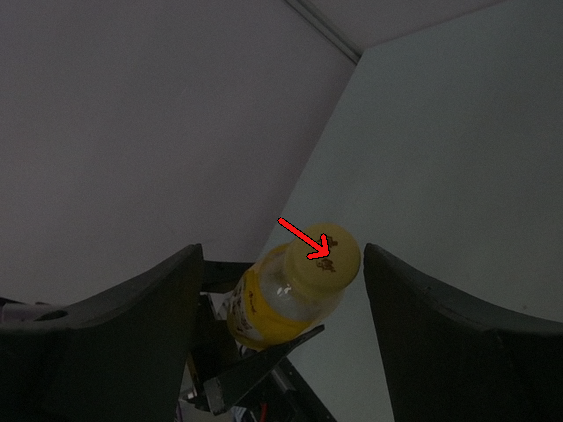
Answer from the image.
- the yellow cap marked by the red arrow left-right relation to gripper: Right
